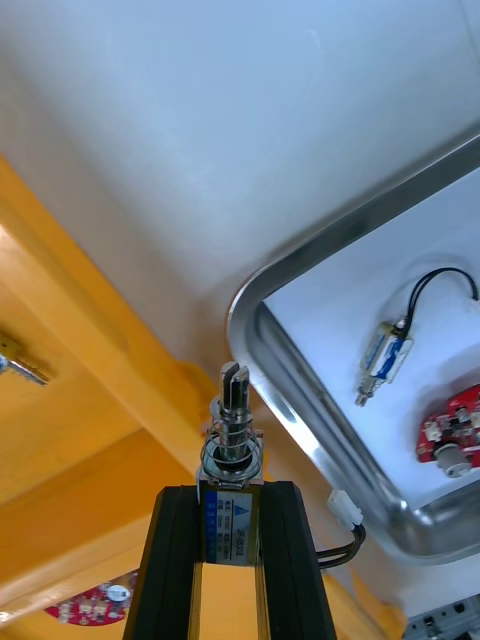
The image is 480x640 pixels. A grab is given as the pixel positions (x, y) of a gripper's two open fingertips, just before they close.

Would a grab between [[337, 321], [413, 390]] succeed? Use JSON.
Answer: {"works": true}

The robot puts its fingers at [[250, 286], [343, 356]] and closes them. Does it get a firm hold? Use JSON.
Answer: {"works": false, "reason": "misses"}

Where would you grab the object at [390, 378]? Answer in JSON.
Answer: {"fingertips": [[350, 342], [413, 373]]}

